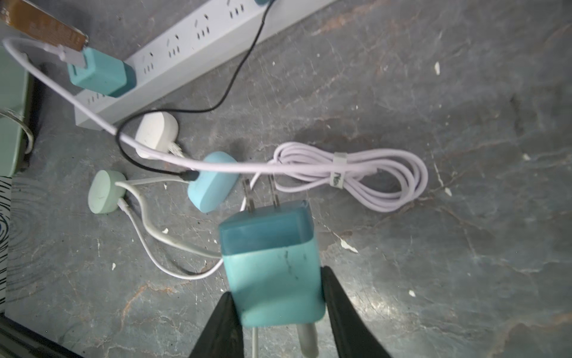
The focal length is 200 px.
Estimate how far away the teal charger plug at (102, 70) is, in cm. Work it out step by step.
Real span ≈ 4.7 cm
Edges: (94, 91), (109, 55)
Apparent span = sqrt((109 - 94)^2 + (91 - 55)^2) = 39 px
Distance = focal length * real span / apparent span = 200 * 4.7 / 39 = 24.1 cm
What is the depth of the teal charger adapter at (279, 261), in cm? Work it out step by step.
Real span ≈ 3.8 cm
Edges: (225, 268), (319, 257)
Apparent span = sqrt((319 - 225)^2 + (268 - 257)^2) = 95 px
Distance = focal length * real span / apparent span = 200 * 3.8 / 95 = 8.0 cm
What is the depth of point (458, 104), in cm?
17.3
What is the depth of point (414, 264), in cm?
16.7
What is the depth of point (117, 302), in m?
0.272
